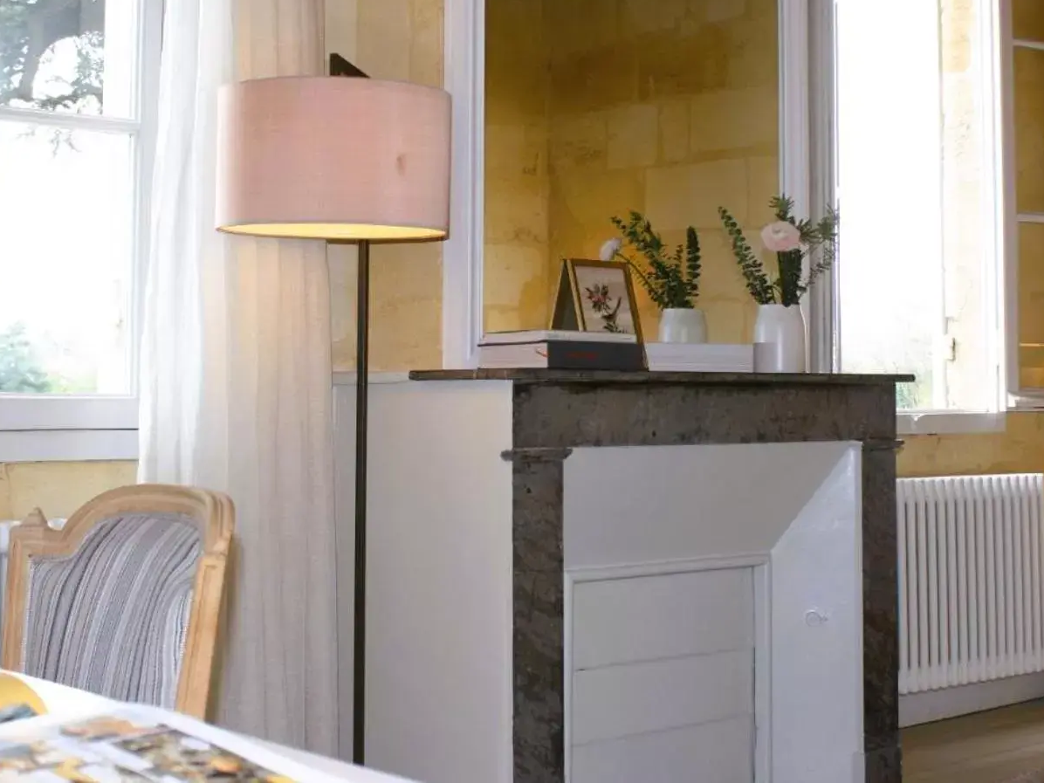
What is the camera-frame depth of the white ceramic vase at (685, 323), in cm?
364.1
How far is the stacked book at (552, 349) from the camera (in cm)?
311.5
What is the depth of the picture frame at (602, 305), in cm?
342.6
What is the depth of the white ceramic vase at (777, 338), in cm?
371.3
